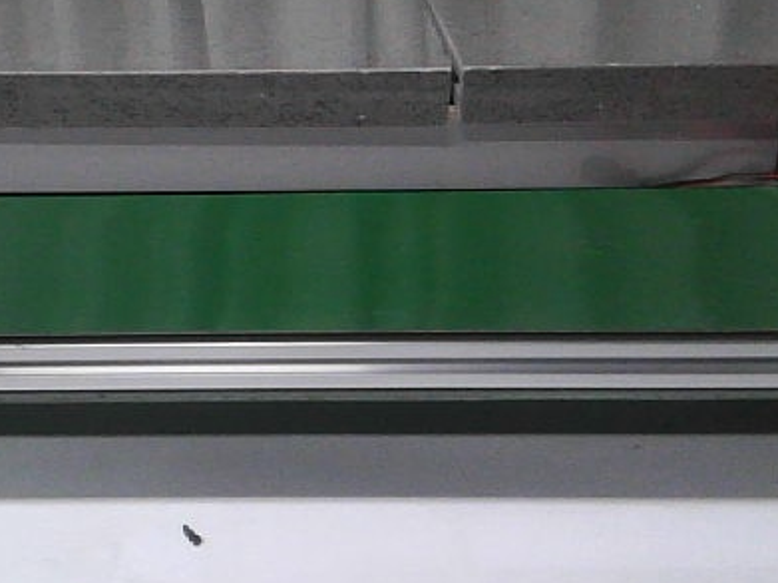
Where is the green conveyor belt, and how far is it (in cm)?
(773, 259), 40.6 cm
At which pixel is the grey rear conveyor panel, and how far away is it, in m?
(66, 160), 0.689 m
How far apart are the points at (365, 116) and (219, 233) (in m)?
0.238
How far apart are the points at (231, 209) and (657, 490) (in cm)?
22.9
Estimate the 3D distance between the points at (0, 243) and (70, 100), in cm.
23.6
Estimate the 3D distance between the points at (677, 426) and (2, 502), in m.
0.283
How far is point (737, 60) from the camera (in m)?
0.629
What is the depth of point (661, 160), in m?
0.675
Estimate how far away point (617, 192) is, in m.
0.477
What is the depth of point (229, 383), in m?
0.372
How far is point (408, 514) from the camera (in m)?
0.372
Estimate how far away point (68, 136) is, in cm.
68.1
